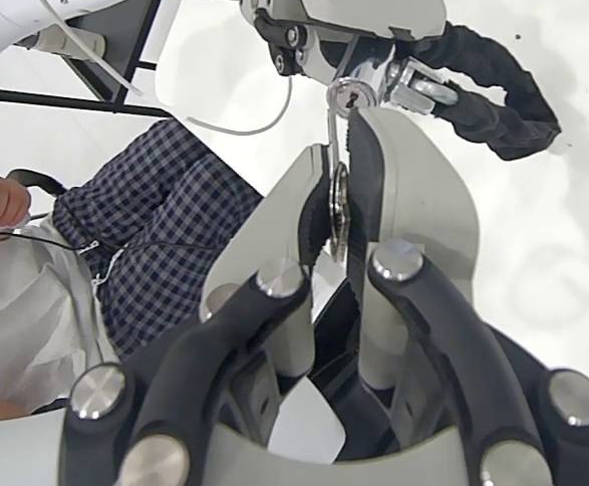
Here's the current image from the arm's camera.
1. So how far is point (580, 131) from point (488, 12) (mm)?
140 mm
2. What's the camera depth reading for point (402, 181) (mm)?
99 mm
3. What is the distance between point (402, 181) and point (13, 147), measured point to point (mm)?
2673 mm
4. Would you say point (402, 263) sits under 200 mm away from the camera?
Yes
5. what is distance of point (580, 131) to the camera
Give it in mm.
370 mm
